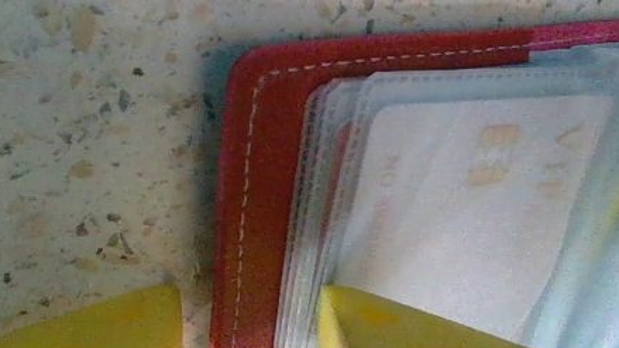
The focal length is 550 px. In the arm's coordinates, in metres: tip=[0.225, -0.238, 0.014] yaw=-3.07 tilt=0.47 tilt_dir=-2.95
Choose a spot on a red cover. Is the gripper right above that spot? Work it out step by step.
Red cover: at (248, 240)
Where the gripper would land: (241, 303)
Gap right in the image ≈ 0.001 m
Gap up in the image ≈ 0.013 m
Image right, in the arm's axes = (cos(yaw), sin(yaw)) = (cos(-3.07), sin(-3.07)) = (-0.997, -0.072)
Image up, in the arm's axes = (-sin(yaw), cos(yaw)) = (0.072, -0.997)
Move = gap right × image right + gap up × image up = 0.001 × (-0.997, -0.072) + 0.013 × (0.072, -0.997) = (0.000, -0.013) m
Target = tip + move = (0.225, -0.238) + (0.000, -0.013) = (0.225, -0.251) m
Length of the move = √(0.000² + (-0.013)²) = 0.013 m
Lined up (within 0.02 m)? 0.013 < 0.02, so yes
